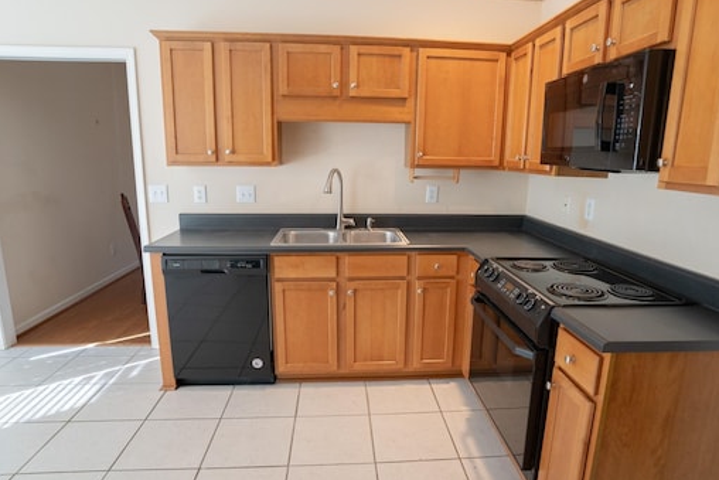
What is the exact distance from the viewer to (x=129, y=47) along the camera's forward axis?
283 centimetres

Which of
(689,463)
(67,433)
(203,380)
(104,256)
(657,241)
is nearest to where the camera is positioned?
(689,463)

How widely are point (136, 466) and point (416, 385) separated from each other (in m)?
1.54

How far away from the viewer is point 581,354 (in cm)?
138

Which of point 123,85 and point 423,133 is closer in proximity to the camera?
point 423,133

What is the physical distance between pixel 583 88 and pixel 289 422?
216 cm

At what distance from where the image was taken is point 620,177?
80.3 inches

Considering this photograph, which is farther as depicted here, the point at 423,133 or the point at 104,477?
the point at 423,133

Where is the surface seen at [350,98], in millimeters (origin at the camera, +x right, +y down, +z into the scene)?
(-49, -875, 2636)

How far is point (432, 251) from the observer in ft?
8.31

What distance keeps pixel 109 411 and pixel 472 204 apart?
2.61 metres

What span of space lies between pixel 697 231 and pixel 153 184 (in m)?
3.09

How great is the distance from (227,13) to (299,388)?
2.44 meters

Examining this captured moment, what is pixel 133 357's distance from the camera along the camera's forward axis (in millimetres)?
3086

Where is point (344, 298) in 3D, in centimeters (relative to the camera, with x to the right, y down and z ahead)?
(-8, 35, 258)

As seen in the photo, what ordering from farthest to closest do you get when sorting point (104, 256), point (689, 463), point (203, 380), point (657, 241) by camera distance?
point (104, 256) > point (203, 380) > point (657, 241) > point (689, 463)

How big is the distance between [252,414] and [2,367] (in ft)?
6.04

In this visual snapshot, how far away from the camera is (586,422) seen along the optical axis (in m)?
1.32

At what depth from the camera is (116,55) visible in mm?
2836

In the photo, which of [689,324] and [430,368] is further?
[430,368]

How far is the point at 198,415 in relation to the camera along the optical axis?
2401 mm

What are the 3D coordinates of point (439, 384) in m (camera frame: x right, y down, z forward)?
(0.52, 0.92, 2.68)

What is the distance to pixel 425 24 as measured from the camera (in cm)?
285
